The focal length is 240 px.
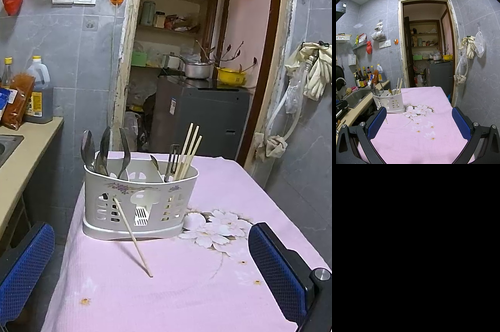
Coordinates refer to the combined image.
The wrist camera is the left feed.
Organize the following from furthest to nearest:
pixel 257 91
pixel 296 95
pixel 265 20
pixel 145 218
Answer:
1. pixel 265 20
2. pixel 257 91
3. pixel 296 95
4. pixel 145 218

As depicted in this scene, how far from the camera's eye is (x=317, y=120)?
35.16 inches

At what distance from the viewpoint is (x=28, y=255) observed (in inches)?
3.11

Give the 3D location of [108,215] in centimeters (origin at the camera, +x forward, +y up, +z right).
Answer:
(36.7, -8.1, -9.1)

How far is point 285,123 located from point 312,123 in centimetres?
15.6

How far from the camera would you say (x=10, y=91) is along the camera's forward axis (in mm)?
684

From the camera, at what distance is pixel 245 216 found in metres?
0.523

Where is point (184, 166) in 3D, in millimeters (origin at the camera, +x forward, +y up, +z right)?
(417, -1, 32)

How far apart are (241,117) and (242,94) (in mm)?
154

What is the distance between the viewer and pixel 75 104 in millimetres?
878

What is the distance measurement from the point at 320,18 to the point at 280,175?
0.832m

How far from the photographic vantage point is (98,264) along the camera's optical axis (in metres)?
0.339

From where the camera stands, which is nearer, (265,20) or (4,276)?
(4,276)

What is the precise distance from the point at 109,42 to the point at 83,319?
2.859 feet

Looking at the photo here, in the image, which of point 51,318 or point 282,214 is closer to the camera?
point 51,318

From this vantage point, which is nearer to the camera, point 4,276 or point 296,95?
point 4,276

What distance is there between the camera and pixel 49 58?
2.501 ft

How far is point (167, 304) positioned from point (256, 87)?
1146 mm

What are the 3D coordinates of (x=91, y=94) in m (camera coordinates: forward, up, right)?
(0.874, 0.285, -0.291)

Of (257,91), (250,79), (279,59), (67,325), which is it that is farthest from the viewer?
(250,79)

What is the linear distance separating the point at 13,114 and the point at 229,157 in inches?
53.46

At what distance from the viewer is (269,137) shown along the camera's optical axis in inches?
40.52

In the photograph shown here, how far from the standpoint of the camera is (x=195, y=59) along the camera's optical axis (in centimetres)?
200.6
